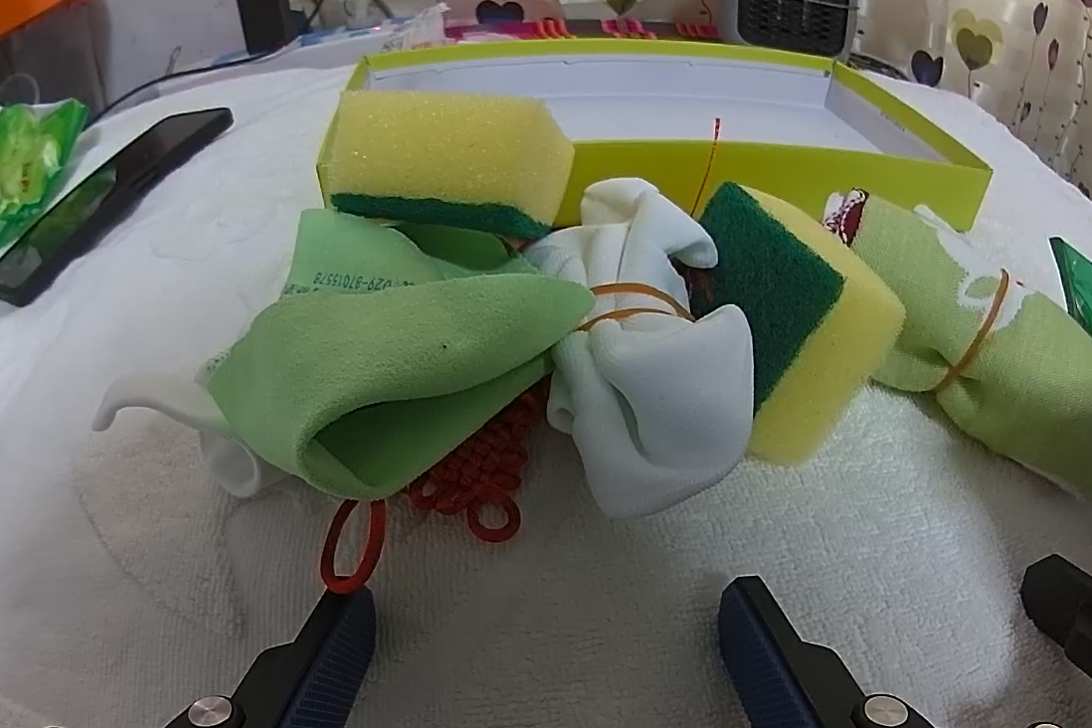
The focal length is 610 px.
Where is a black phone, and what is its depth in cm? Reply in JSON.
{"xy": [112, 191], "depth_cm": 23.7}
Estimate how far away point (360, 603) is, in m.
0.109
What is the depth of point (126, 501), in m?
0.136
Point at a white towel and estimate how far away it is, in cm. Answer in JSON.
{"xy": [654, 388], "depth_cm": 10.2}
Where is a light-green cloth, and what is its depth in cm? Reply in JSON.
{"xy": [389, 348], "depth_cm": 9.2}
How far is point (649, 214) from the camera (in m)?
0.139
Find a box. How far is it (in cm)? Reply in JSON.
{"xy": [804, 127], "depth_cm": 28.4}
